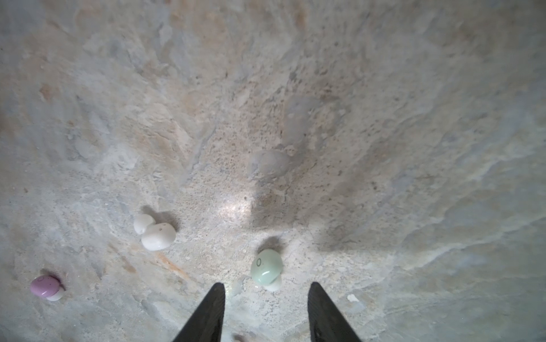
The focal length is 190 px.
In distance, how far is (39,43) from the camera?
3.88 inches

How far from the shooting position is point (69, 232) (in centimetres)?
15.7

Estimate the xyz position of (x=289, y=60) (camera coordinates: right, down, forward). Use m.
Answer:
(0.011, -0.048, 0.078)

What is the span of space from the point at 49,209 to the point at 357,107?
0.223 metres

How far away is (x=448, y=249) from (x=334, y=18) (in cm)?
11.2

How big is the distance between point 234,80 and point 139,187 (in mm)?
88

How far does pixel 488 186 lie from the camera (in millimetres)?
81

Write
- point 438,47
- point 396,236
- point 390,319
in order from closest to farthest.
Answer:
point 438,47 < point 396,236 < point 390,319

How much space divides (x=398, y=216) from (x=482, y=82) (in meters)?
0.056

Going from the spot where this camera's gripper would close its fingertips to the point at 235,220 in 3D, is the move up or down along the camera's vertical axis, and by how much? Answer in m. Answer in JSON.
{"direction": "up", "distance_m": 0.030}

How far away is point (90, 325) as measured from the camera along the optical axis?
0.217 m

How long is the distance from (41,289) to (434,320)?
0.320 meters

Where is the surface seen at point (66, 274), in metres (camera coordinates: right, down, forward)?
(-0.190, 0.080, 0.184)

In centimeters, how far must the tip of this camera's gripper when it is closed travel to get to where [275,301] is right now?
5.0

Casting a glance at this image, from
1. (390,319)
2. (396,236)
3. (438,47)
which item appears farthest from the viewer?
(390,319)

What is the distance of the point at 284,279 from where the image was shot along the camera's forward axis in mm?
126

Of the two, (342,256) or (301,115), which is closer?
(301,115)

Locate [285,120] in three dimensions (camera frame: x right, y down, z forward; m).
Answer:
(0.010, -0.027, 0.088)

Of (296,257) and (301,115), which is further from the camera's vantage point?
(296,257)

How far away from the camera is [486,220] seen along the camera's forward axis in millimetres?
86

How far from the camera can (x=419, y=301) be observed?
0.110m

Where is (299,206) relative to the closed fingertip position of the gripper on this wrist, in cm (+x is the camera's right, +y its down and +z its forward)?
(2.1, -3.9, 0.9)

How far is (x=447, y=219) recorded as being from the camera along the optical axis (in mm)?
89

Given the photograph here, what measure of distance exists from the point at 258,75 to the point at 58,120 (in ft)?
0.408

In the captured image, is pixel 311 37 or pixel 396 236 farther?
pixel 396 236

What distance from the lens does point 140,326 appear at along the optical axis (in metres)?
0.192

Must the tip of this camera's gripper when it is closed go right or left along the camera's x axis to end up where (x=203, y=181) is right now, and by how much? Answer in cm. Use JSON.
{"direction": "left", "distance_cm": 3.3}
